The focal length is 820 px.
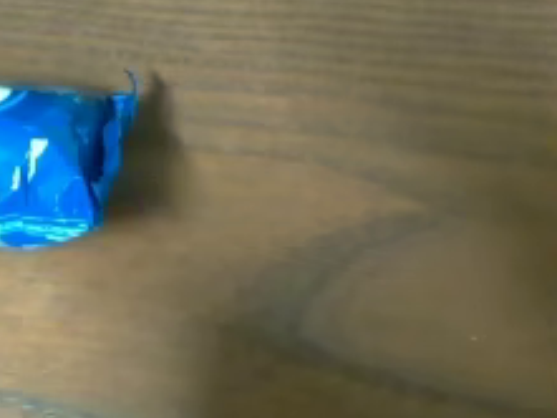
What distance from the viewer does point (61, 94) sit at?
0.191m

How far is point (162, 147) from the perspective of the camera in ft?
0.748

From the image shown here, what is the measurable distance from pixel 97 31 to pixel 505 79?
12.0 centimetres

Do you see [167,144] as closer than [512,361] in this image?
No

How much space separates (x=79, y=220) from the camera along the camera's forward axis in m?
0.181

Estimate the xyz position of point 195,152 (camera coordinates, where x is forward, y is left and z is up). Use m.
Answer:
(0.227, 0.024, 0.016)

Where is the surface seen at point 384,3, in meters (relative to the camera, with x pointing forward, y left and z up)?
(0.248, -0.031, 0.061)

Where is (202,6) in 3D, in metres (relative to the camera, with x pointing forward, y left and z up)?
(0.246, 0.023, 0.061)

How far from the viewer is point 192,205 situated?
221mm

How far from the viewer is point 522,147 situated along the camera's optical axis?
230 mm

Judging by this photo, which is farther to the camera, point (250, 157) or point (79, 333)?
point (250, 157)

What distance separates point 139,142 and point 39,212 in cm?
5.6

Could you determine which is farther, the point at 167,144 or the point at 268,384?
the point at 167,144

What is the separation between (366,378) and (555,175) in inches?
3.04

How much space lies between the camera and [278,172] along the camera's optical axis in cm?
22.6

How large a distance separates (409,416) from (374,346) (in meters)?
0.019

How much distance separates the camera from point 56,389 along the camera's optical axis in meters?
0.201

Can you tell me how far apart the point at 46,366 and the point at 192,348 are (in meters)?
0.037

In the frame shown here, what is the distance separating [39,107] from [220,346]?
0.243 feet

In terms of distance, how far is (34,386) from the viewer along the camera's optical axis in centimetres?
20.1

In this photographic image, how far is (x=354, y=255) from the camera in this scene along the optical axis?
0.712 ft
